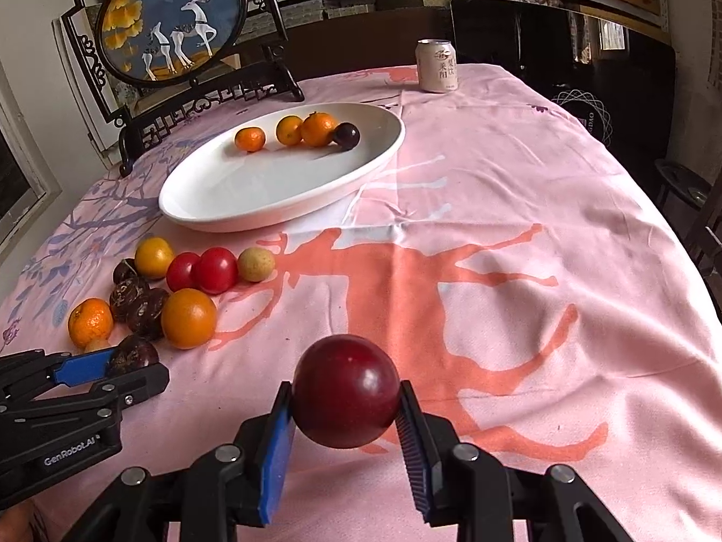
How far does the white oval plate at column 223, row 188 lie from the point of view of this shot? [centimetres] Leave out the unit. 31.7
Camera distance of the glossy dark red plum at column 345, row 382? [centimetres] Leave out the unit. 10.1
What depth does the camera see the smooth orange citrus at column 154, row 255 at? [centimetres] Leave out the unit. 23.5
Would a 2 cm slot accommodate the glossy dark red plum at column 345, row 382 widthwise? No.
